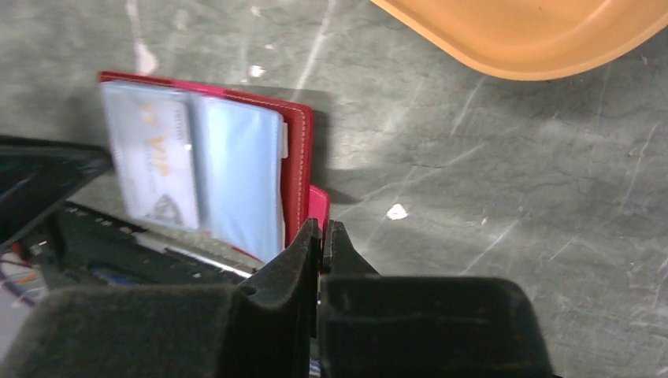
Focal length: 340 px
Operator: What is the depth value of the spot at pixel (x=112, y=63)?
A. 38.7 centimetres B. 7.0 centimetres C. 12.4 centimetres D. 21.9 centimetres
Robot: D
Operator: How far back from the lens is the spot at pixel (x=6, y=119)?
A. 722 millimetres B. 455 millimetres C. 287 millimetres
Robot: C
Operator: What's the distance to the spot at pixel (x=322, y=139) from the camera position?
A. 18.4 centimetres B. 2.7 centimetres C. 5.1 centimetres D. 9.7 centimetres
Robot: A
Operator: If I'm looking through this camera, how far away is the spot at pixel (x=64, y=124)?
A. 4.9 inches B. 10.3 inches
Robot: B
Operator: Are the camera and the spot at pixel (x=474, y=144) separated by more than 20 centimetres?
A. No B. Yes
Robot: A
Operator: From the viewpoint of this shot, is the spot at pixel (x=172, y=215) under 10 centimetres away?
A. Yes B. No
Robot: B
